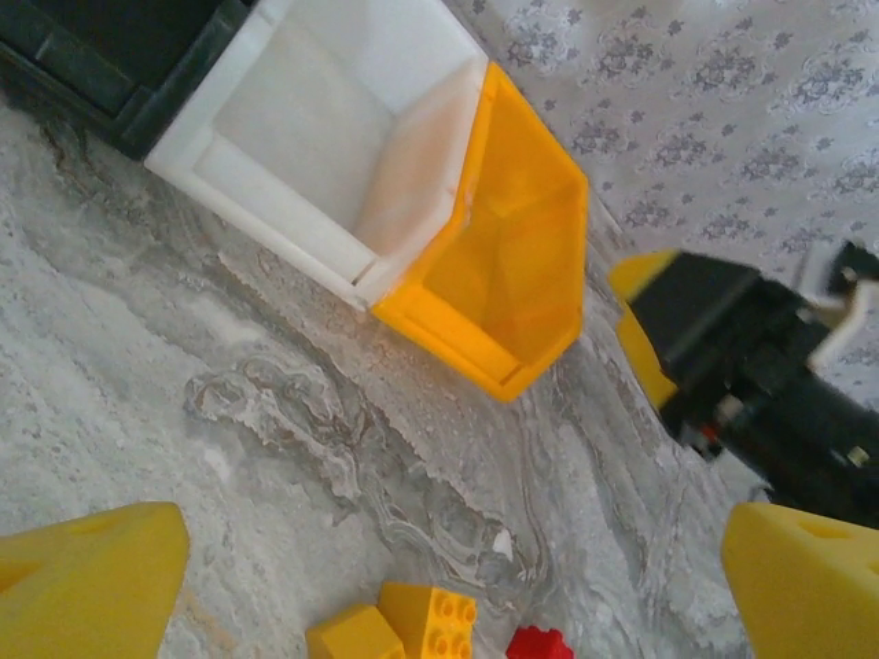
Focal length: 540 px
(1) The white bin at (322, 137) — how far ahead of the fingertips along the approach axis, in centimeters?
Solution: 27.8 cm
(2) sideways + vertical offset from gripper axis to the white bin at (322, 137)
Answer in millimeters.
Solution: left by 80 mm, then up by 36 mm
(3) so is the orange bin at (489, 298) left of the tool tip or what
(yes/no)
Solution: no
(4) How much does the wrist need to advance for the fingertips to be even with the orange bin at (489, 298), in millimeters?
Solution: 303 mm
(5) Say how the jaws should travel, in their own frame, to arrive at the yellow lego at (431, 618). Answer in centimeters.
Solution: left by 0.9 cm, then down by 15.8 cm, then forward by 9.9 cm
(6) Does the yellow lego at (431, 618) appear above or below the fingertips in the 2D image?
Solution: below
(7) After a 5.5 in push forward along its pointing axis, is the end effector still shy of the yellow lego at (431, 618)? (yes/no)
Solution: no
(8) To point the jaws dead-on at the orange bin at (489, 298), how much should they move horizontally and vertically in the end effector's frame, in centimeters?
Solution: right by 2.7 cm, then down by 8.0 cm
